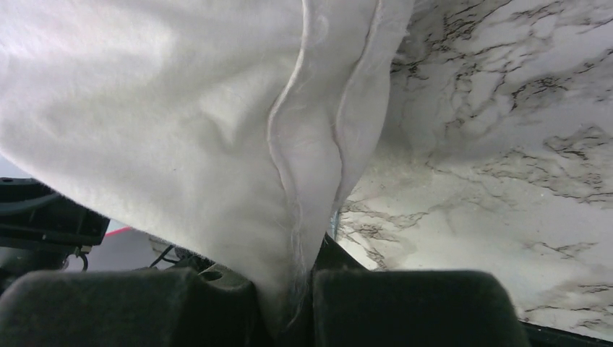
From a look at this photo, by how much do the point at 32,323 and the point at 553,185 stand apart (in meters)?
0.224

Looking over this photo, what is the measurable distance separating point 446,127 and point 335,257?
15.7 centimetres

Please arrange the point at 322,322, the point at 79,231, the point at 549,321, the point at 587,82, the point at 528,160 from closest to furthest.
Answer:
1. the point at 322,322
2. the point at 587,82
3. the point at 528,160
4. the point at 549,321
5. the point at 79,231

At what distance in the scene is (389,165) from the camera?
0.248 m

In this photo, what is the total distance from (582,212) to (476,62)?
0.103 meters

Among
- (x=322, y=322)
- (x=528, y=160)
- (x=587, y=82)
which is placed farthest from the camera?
(x=528, y=160)

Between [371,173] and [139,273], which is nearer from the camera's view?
[139,273]

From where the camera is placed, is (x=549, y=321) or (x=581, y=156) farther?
(x=549, y=321)

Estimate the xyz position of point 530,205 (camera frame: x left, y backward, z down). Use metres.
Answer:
(-0.136, -0.189, 0.019)

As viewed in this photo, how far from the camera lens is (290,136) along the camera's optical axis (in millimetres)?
100

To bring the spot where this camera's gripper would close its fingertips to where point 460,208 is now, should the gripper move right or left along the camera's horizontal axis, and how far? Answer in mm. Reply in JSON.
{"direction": "right", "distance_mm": 113}

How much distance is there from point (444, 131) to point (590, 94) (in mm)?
75

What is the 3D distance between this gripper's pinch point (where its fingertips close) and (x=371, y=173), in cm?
12.9

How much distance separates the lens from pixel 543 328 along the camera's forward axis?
21.1cm

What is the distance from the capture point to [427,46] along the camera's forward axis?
0.198 meters

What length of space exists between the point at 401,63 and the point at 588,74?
3.91 inches

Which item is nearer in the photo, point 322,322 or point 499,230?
point 322,322

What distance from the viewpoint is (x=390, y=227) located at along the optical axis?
268 millimetres

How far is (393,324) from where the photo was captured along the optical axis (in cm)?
3.0

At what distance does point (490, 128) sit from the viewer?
190mm

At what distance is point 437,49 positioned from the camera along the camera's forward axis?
7.67 inches

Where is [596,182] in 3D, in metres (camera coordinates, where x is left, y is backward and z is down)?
(-0.153, -0.164, 0.004)

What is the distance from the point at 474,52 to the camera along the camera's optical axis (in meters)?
0.182

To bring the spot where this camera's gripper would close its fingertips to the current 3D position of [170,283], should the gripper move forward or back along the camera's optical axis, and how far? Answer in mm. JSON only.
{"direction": "back", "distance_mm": 116}

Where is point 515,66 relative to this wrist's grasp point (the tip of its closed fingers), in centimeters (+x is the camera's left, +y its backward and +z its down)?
(-12.0, -2.2, -7.9)

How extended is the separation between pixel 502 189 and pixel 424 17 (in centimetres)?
11.9

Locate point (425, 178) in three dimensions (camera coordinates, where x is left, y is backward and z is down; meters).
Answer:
(-0.086, -0.231, 0.002)
